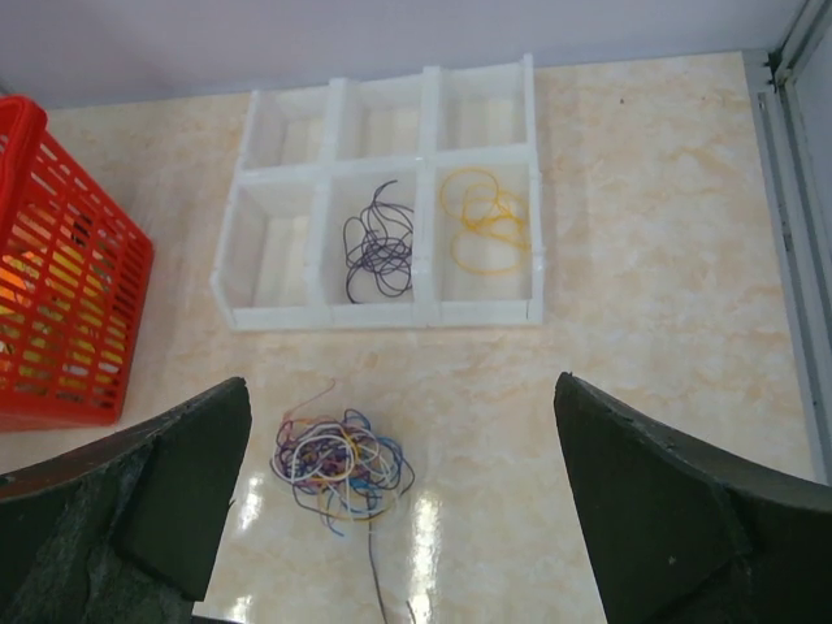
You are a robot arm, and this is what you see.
Compared to 70 cm, is the white compartmented plastic tray @ <321, 146> wider? no
